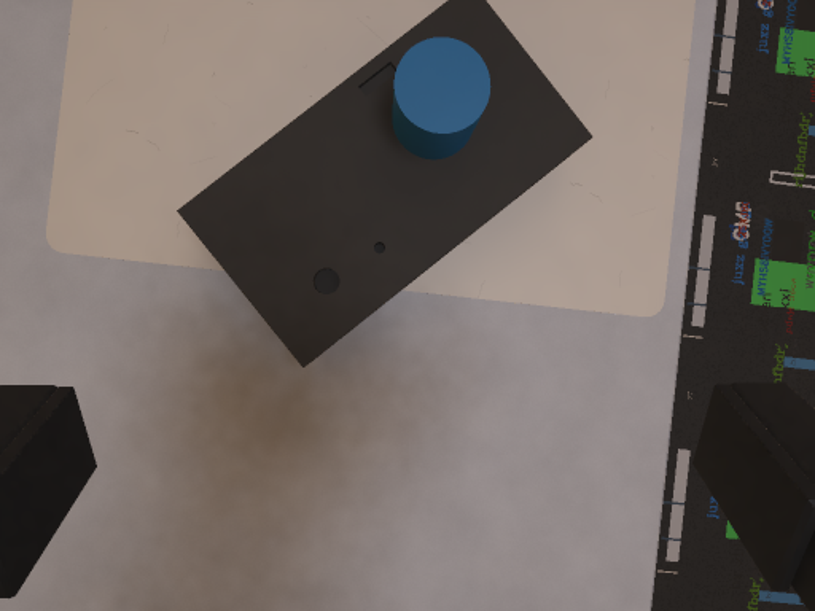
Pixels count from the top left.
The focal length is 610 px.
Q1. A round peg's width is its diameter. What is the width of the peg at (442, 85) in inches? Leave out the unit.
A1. 1.5

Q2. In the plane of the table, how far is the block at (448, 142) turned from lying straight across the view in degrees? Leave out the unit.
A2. 39

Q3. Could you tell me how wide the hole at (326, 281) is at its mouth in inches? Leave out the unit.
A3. 0.5

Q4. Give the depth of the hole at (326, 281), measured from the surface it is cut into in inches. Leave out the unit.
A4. 0.3

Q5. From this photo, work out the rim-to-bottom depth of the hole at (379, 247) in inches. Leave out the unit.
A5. 0.3

